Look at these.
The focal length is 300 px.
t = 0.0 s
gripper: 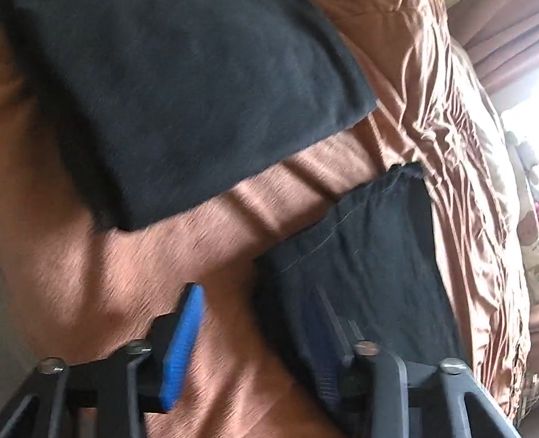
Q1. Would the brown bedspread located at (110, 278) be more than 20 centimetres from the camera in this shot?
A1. nope

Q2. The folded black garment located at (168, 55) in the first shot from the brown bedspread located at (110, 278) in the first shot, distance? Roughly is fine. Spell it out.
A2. eleven centimetres

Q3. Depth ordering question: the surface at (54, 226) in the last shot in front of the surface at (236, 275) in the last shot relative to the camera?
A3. yep

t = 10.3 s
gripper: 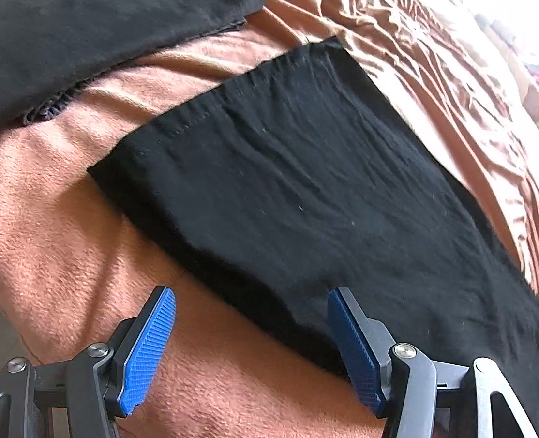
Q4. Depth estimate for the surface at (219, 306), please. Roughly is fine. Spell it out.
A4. thirteen centimetres

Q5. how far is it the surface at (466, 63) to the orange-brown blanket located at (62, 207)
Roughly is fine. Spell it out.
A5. ninety-four centimetres

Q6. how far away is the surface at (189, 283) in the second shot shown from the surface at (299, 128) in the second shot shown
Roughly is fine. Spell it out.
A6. twelve centimetres

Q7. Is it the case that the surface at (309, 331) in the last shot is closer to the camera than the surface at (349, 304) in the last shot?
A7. nope

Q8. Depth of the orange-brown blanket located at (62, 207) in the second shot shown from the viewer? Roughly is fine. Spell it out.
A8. twelve centimetres

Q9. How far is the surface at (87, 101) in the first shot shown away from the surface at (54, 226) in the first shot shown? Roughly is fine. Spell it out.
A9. five centimetres

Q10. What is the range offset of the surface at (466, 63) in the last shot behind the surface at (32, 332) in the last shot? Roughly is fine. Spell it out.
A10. fifty-three centimetres

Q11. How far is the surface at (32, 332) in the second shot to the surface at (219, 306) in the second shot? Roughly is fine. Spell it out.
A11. nine centimetres

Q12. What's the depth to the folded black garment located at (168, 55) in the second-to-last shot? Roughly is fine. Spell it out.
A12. twelve centimetres

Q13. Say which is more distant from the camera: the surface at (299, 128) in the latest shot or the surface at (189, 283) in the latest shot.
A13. the surface at (299, 128) in the latest shot

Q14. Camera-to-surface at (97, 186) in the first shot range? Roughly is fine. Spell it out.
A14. nine centimetres

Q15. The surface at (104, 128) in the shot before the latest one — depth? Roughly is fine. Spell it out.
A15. nine centimetres

